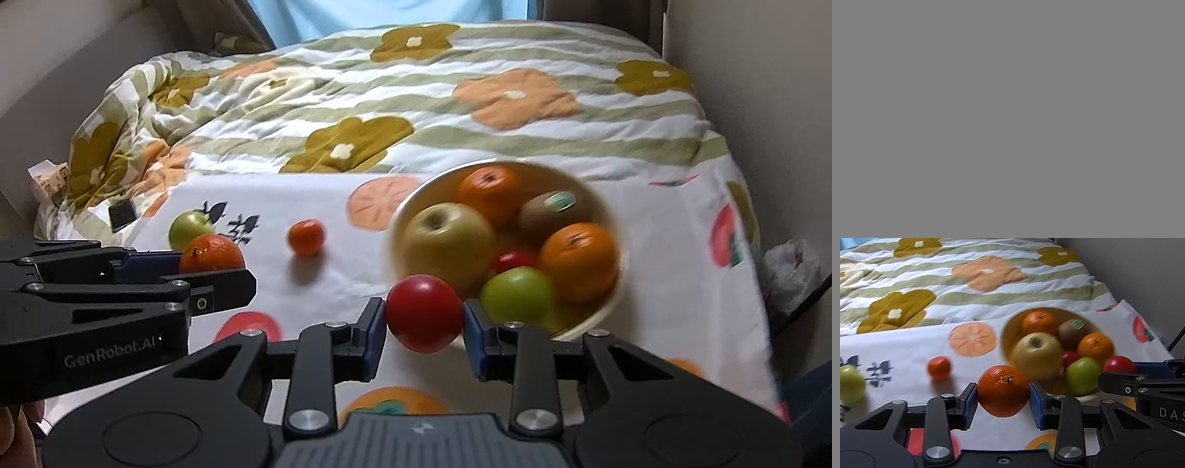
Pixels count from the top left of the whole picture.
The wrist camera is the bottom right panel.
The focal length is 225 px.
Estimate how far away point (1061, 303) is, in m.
0.778
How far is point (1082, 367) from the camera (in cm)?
29.4
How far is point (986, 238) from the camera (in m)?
1.121
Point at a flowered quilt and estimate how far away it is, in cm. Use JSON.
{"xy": [954, 269], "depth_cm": 89.2}
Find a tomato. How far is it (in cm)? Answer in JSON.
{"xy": [1119, 364], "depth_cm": 17.6}
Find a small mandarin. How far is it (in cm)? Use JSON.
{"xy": [938, 367], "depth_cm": 30.6}
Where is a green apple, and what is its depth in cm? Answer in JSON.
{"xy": [848, 384], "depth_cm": 25.0}
